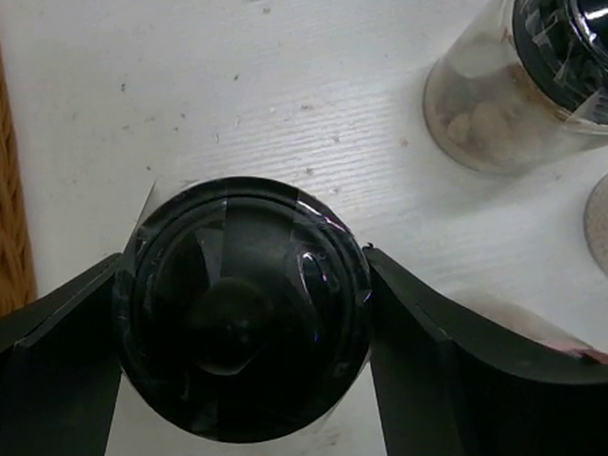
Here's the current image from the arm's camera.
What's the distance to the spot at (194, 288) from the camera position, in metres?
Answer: Approximately 0.12 m.
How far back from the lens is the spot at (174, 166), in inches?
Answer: Approximately 9 in.
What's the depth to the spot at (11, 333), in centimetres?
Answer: Roughly 9 cm from the viewpoint.
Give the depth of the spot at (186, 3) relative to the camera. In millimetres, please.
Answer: It's 243 mm away.
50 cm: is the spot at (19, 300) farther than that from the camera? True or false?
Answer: False
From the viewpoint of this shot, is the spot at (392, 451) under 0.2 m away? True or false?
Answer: True
